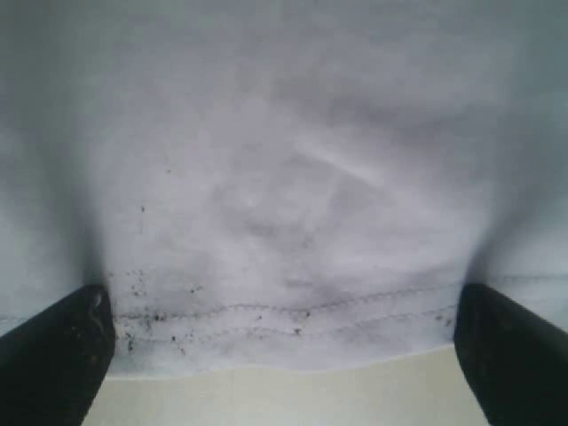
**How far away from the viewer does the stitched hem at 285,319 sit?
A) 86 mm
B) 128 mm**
B) 128 mm

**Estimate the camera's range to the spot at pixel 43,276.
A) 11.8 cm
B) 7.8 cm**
A) 11.8 cm

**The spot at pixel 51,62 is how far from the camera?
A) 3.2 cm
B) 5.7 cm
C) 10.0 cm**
C) 10.0 cm

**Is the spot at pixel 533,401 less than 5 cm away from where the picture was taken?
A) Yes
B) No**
B) No

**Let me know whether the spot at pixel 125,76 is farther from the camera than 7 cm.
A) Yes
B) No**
A) Yes

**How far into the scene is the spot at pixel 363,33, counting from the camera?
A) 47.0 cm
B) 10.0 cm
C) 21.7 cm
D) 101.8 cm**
B) 10.0 cm

